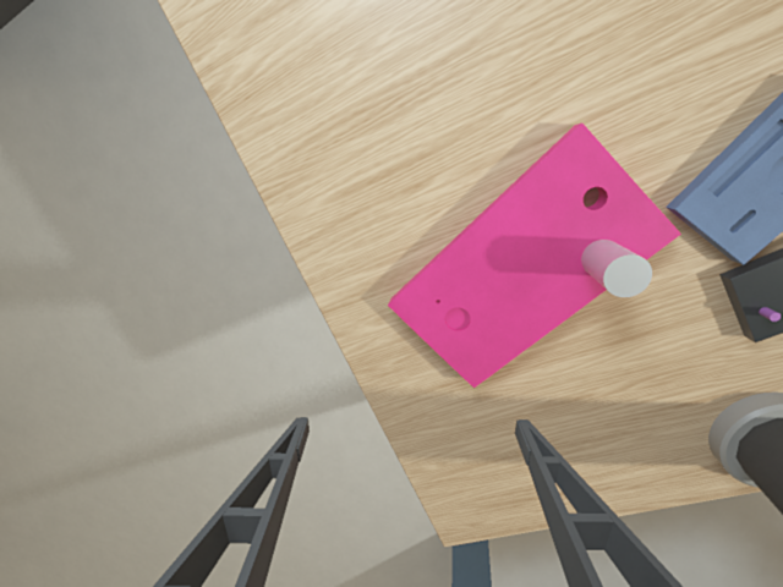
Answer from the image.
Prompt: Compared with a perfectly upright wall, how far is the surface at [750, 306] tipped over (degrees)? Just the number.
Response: 89

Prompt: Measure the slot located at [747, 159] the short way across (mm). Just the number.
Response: 10

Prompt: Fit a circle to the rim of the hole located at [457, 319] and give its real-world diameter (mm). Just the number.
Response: 22

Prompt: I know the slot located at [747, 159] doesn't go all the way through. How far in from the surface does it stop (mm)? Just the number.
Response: 3

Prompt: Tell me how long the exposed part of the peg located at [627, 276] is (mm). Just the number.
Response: 51

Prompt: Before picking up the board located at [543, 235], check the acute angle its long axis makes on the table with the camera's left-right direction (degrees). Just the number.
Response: 46

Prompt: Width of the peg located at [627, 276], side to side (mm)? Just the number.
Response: 29

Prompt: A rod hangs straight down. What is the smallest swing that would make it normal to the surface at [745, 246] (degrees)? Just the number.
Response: 0

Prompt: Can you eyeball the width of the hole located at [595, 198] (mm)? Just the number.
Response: 17

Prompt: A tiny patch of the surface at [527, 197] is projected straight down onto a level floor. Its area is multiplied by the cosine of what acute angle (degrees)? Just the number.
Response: 0

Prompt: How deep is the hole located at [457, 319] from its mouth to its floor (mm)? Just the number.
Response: 4

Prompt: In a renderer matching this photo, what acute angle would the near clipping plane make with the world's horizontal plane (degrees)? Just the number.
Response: 21

